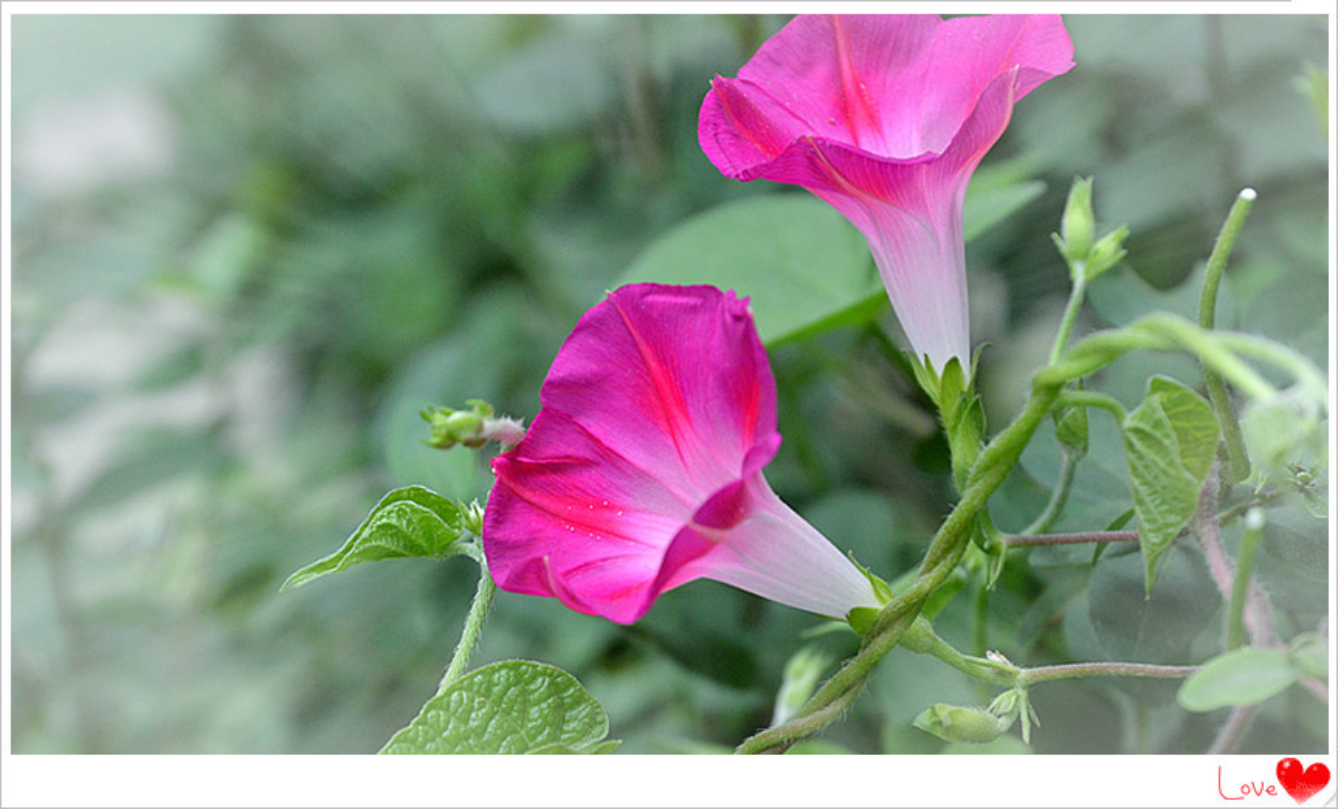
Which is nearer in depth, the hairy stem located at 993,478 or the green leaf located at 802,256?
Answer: The hairy stem.
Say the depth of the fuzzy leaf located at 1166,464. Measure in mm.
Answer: Approx. 193 mm.
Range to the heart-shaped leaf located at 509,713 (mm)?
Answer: Approx. 227 mm.
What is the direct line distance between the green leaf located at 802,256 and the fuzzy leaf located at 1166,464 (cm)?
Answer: Approx. 16.2 cm.
